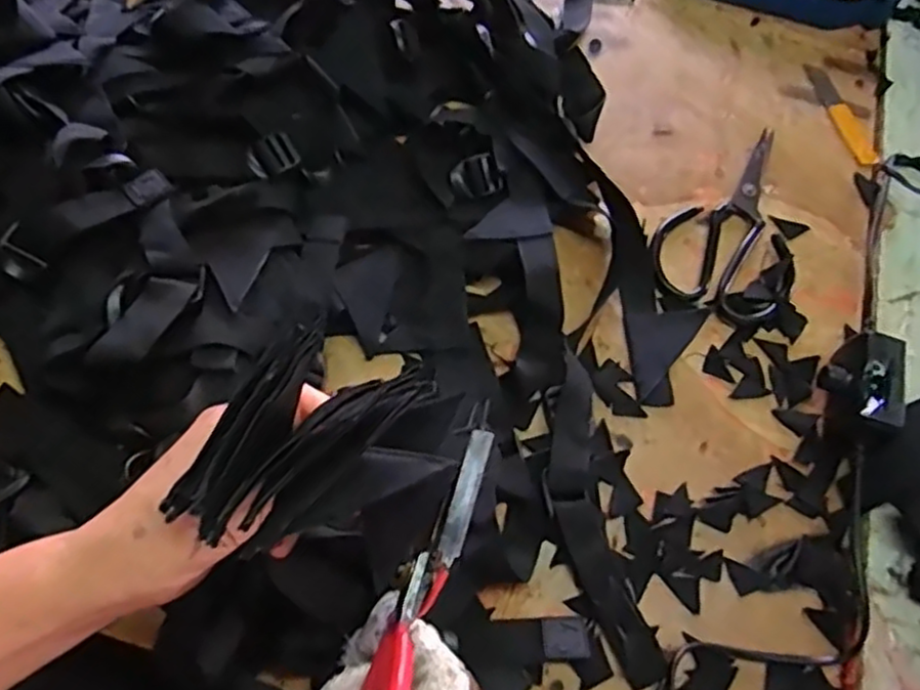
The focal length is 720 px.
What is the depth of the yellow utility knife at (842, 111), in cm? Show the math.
Edges: (811, 65), (873, 165)
Real span parallel to the image plane ≈ 9.8 cm
Span in the image = sqrt((873 - 811)^2 + (165 - 65)^2) = 118 px
Depth = focal length * real span / span in the image = 720 * 9.8 / 118 = 59.8 cm
